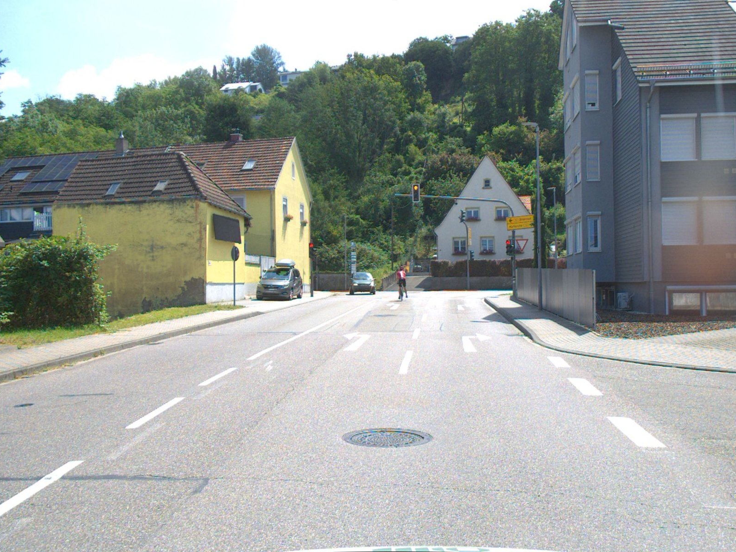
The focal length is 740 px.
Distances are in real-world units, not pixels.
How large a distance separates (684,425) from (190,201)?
96.1ft

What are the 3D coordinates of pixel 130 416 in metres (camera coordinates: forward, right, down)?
(8.22, -2.60, 1.46)

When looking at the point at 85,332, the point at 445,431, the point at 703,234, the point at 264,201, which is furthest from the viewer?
the point at 264,201

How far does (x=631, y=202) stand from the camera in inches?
1010

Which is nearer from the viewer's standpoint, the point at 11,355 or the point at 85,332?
the point at 11,355

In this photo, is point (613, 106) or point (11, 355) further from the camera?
point (613, 106)

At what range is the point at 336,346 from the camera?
1589cm

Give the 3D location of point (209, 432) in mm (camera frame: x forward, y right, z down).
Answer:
(7267, -1531, 1445)

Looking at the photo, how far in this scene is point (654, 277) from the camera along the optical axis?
79.2 ft

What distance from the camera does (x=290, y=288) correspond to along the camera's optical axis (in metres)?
38.7

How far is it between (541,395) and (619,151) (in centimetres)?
2032

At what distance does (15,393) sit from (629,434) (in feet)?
26.5

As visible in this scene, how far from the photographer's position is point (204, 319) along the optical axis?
2348cm

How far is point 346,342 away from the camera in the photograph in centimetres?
1642

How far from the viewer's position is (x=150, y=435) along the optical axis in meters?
7.23

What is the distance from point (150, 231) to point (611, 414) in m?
29.7

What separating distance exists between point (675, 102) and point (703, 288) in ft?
19.3

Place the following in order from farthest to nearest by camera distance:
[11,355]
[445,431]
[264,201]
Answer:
[264,201]
[11,355]
[445,431]

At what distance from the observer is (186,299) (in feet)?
111

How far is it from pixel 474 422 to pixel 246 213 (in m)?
32.5

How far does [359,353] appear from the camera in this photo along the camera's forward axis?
14280mm

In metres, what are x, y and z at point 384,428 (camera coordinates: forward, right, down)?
(7.41, 0.17, 1.45)

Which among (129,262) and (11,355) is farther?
(129,262)
